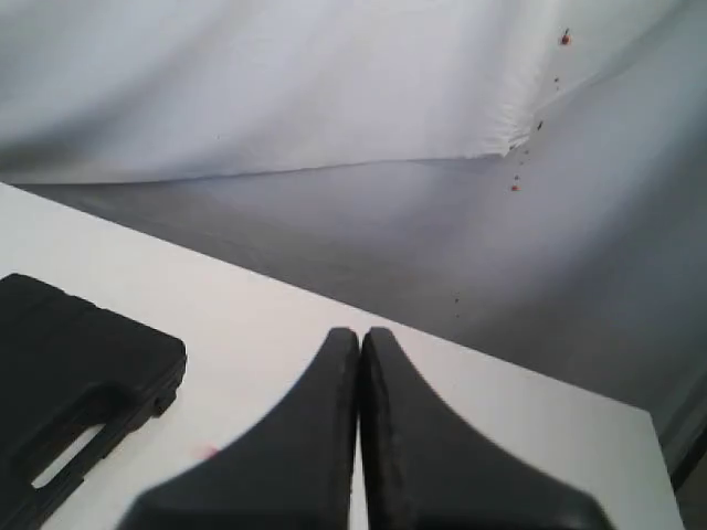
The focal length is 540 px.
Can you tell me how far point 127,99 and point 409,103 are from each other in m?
0.512

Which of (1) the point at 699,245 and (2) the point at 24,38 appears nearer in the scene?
(1) the point at 699,245

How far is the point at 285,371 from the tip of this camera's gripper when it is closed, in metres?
0.530

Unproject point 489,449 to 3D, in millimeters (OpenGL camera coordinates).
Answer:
(18, -26, -70)

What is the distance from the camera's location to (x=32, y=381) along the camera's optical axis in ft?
1.555

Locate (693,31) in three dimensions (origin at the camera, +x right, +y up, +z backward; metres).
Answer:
(0.476, 0.296, -0.767)

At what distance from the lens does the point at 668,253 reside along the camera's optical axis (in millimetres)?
913

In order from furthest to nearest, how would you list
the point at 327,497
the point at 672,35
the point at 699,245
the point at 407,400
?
the point at 699,245, the point at 672,35, the point at 407,400, the point at 327,497

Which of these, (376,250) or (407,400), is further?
(376,250)

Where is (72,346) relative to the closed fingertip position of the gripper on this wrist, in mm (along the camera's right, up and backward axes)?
(-266, -63, -398)

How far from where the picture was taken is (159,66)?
0.951 metres

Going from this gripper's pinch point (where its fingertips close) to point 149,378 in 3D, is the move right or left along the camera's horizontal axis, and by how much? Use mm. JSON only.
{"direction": "left", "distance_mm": 191}

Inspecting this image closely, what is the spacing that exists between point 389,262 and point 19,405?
689 millimetres

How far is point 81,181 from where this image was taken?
1103 millimetres

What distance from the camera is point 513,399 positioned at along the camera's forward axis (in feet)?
2.228

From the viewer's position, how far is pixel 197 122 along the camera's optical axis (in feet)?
3.238

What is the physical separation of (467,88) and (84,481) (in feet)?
2.349

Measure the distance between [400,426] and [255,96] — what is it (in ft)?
3.041

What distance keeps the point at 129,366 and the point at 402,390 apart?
0.489 meters

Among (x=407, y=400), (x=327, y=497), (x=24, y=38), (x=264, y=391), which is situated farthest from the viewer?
(x=24, y=38)

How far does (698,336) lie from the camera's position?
96.6cm

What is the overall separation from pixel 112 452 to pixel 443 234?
2.152ft

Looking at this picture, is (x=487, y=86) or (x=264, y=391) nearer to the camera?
(x=264, y=391)

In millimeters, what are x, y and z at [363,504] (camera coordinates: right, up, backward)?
(11, -244, -512)

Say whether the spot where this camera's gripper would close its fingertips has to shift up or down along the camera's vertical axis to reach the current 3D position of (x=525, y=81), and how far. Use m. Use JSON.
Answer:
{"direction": "up", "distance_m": 0.277}

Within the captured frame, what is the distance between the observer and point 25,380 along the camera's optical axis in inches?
18.62

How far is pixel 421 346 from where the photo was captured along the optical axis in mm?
724
